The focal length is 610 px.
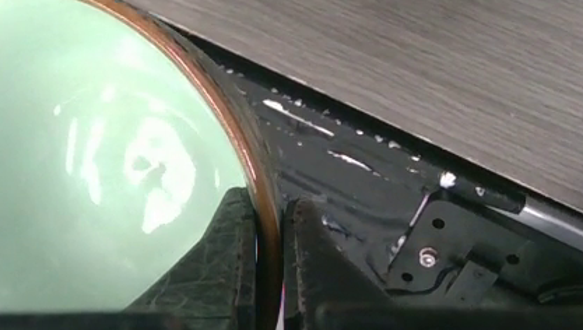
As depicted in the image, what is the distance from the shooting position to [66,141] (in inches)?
6.88

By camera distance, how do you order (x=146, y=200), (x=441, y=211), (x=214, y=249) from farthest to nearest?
(x=441, y=211)
(x=146, y=200)
(x=214, y=249)

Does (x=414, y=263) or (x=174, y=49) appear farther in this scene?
(x=414, y=263)

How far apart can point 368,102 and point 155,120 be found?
0.15 meters

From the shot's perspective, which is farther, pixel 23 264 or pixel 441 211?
pixel 441 211

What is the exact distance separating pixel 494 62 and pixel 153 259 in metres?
0.18

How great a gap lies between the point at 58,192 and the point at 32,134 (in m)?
0.02

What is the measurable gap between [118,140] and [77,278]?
0.04 metres

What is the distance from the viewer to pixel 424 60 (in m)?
0.28

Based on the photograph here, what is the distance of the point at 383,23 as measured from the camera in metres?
0.28

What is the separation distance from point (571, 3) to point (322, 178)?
15.0 cm

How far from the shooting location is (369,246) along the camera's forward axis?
1.119 feet

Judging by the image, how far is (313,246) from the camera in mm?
105

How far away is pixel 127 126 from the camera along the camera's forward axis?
0.17 m

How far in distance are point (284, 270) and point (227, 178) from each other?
6.9 cm

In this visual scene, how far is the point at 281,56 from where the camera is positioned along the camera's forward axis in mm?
305

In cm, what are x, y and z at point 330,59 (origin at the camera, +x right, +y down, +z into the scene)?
(1.9, -5.2, 29.6)

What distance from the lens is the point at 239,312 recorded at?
0.08 metres

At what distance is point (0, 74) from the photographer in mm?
159

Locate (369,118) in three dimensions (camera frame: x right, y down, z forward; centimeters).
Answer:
(4.0, -2.4, 30.8)

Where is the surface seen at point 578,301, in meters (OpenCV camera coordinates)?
(0.135, 0.064, 0.288)

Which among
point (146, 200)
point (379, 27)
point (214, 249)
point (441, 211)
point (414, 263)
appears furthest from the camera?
point (414, 263)

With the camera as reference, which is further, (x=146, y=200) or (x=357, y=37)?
(x=357, y=37)
